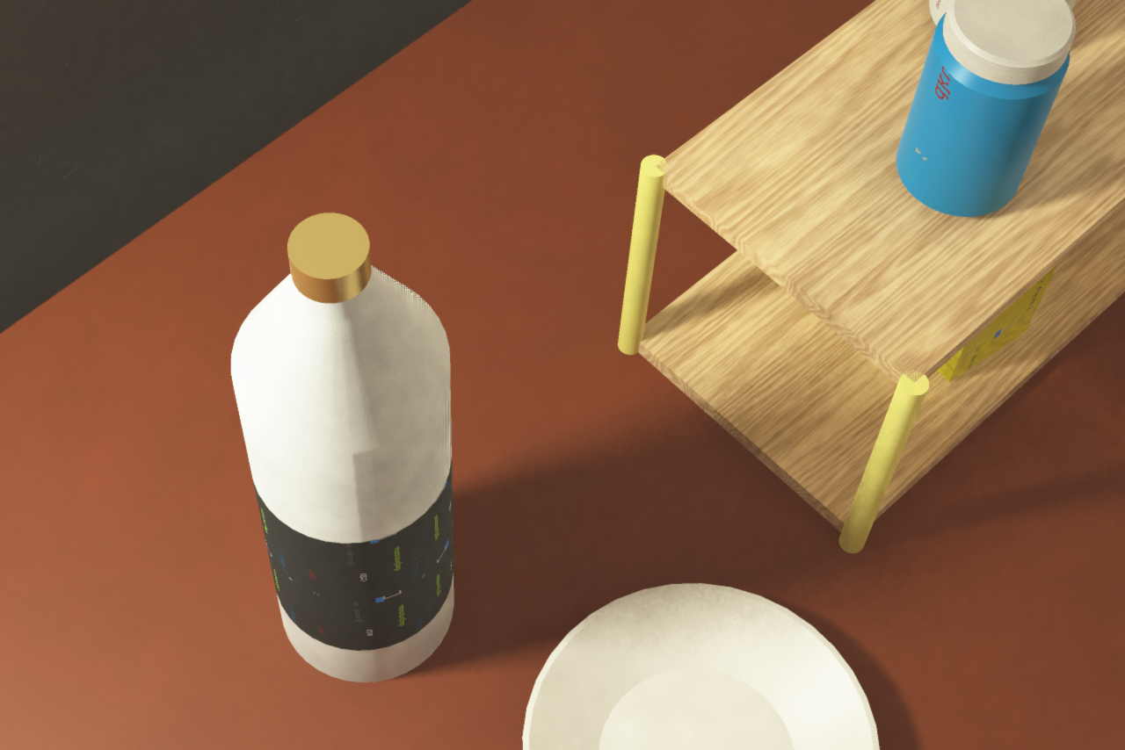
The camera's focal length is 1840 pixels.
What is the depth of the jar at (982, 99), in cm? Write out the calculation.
Physical size ≈ 5.9 cm
Edges: (920, 80), (1046, 120)
Apparent size = √((1046 - 920)² + (120 - 80)²) = 132 px
Depth = focal length × physical size / apparent size = 1840 × 5.9 / 132 = 82.2 cm
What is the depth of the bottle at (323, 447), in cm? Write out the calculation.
Physical size ≈ 8.5 cm
Edges: (246, 449), (451, 445)
Apparent size = √((451 - 246)² + (449 - 445)²) = 205 px
Depth = focal length × physical size / apparent size = 1840 × 8.5 / 205 = 76.3 cm
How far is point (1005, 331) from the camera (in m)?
1.007
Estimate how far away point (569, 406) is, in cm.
100.7
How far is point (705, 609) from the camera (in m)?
0.926
